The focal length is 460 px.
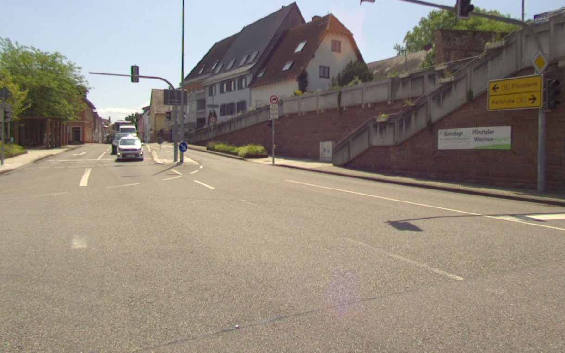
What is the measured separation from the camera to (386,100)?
25624 mm

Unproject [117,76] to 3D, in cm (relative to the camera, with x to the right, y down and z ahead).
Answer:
(-987, -585, 2748)

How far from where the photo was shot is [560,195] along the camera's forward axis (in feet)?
44.3

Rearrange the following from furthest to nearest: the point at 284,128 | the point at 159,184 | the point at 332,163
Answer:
the point at 284,128 → the point at 332,163 → the point at 159,184

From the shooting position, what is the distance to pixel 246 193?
44.9 feet

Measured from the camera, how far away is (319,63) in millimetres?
44737

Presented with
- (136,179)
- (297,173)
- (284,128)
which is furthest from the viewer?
(284,128)

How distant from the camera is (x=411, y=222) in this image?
8.55 meters

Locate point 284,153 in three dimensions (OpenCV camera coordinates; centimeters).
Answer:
(16, -186, 3713)

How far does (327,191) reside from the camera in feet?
46.7

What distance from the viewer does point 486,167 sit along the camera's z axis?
1675 centimetres

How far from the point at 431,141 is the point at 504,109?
434 centimetres

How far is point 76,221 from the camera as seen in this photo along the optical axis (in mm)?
9156

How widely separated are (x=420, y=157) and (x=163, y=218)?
13617 mm

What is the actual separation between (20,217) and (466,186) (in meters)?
13.9

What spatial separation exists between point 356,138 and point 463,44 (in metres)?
11.5

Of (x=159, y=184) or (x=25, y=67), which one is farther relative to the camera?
(x=25, y=67)

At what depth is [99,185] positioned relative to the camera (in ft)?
53.6

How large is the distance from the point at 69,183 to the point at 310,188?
9.18 metres

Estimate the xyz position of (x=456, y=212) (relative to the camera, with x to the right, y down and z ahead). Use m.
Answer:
(3.79, 0.75, 10.06)

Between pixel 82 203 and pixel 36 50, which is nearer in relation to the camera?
pixel 82 203

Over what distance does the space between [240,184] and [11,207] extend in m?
7.22

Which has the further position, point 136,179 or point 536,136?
point 136,179
